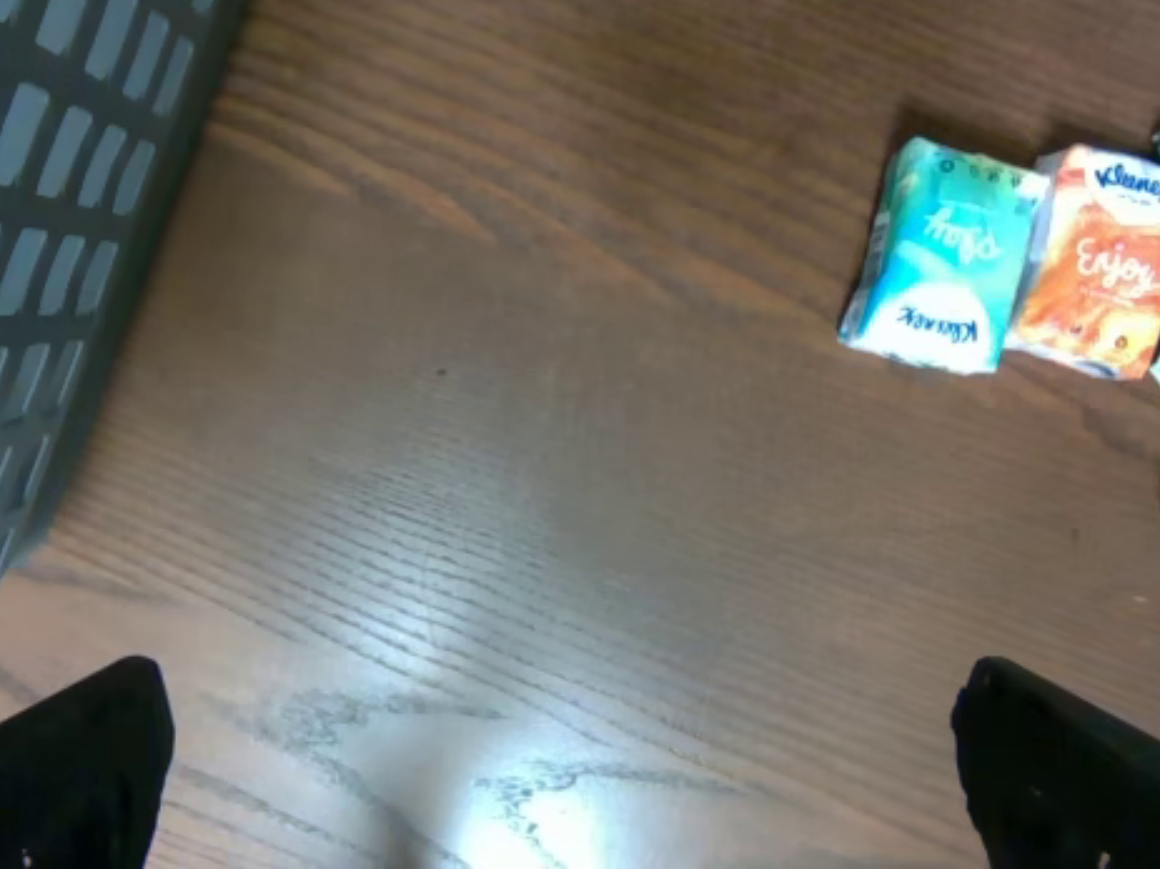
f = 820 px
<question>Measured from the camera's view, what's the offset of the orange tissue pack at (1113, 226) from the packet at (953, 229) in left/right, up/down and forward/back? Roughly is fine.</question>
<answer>right: 6 centimeters, up: 0 centimeters, back: 0 centimeters</answer>
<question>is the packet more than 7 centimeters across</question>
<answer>no</answer>
